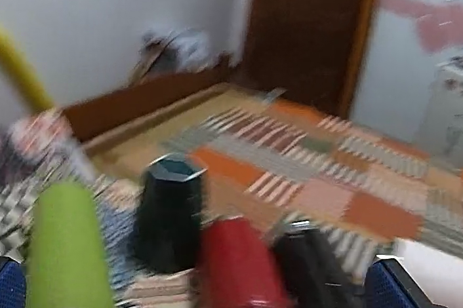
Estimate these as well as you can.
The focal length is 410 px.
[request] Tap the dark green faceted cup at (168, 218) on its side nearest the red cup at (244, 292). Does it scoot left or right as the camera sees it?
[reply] left
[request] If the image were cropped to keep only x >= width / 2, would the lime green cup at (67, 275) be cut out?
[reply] yes
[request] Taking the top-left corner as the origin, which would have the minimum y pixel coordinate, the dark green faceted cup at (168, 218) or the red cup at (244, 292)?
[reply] the dark green faceted cup
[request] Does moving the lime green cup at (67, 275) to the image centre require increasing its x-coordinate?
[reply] yes
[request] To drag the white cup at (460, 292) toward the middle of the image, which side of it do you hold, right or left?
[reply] left
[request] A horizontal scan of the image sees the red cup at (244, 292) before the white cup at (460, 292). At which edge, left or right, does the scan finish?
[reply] right
